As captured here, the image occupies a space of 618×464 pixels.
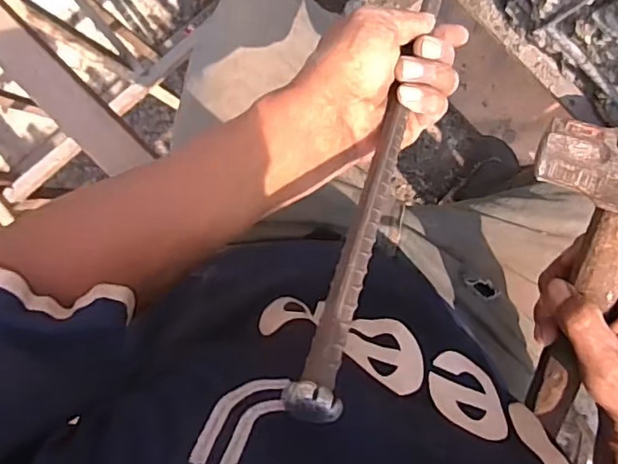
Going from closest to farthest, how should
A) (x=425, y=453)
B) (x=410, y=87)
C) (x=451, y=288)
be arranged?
1. (x=425, y=453)
2. (x=410, y=87)
3. (x=451, y=288)

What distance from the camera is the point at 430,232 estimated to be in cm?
55.2

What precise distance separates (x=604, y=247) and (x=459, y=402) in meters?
0.12

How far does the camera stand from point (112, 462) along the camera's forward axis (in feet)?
0.73

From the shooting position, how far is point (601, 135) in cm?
27.7

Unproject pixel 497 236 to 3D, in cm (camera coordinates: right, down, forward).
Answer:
(19.2, 0.3, 54.4)

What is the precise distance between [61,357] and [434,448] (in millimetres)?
179

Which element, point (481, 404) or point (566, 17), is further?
point (566, 17)

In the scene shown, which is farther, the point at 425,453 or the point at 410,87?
the point at 410,87

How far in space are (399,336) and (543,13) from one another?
417 millimetres

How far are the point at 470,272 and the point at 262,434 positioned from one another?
0.34m

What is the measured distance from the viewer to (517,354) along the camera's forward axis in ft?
1.68

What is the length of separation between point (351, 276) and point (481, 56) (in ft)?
5.19

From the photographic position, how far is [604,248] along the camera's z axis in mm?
309

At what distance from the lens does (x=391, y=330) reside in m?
0.35

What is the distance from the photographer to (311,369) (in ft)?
0.76

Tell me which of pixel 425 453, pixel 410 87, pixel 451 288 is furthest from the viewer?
pixel 451 288

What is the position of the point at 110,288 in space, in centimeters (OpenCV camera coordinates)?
(-10.6, 2.8, 33.8)

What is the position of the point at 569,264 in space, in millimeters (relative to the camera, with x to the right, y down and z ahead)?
(173, 21, 351)

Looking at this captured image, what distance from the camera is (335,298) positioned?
247mm

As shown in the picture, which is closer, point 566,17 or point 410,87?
point 410,87

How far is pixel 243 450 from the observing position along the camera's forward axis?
0.23m

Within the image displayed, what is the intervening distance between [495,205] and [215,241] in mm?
333
